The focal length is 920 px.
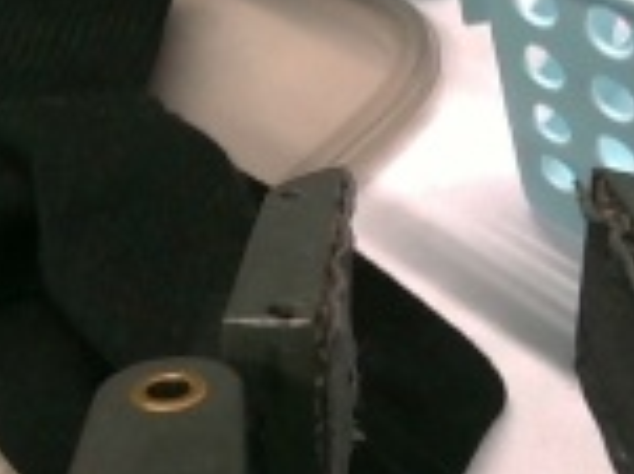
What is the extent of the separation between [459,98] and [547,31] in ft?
0.27

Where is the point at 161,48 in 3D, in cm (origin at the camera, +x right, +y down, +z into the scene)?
(-4.6, -5.7, 27.5)

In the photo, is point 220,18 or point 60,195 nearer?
point 60,195

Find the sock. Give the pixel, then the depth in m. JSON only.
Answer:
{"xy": [48, 203], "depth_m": 0.210}

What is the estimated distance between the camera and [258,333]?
0.250 ft

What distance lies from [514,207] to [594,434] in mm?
58

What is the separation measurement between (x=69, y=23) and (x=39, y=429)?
0.12 m

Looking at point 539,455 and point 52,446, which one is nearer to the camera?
point 539,455

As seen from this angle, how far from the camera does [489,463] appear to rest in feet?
0.57

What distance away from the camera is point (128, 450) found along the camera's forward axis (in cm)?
6.6

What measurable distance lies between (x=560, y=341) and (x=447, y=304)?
2.6cm

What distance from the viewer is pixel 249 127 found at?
0.24 m

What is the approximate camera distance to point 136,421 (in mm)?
69

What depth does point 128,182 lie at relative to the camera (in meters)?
0.21

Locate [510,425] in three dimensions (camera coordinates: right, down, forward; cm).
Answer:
(3.8, 3.7, 17.7)

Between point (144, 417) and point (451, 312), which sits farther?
point (451, 312)

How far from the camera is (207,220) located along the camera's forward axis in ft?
0.69

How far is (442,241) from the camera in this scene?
20.8 cm
